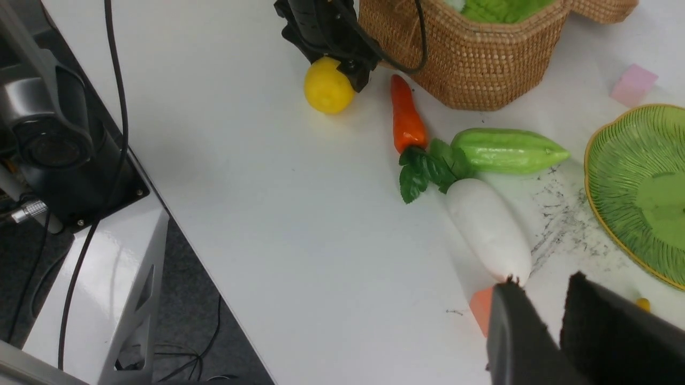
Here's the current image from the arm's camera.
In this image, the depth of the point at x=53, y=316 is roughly 518mm.
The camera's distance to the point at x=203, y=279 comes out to 1317mm.
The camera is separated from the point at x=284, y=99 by 660mm.
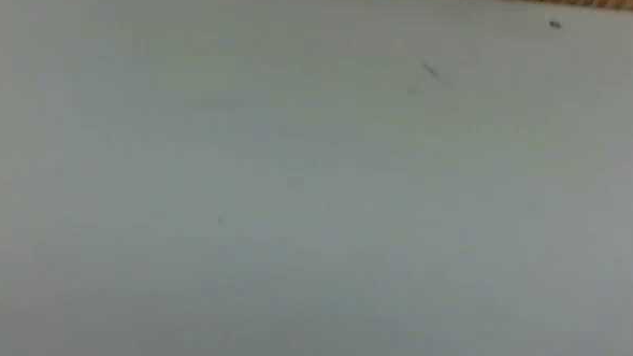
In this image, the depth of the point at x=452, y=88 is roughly 324mm.
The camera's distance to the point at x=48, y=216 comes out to 247mm.
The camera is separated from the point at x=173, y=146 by 274mm.
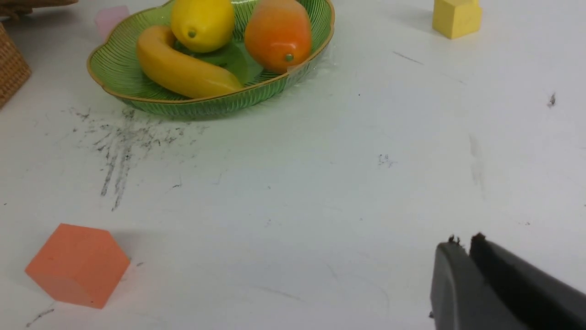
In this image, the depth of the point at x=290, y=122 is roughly 367mm.
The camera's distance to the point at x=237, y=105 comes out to 366mm.
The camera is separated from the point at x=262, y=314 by 238mm.
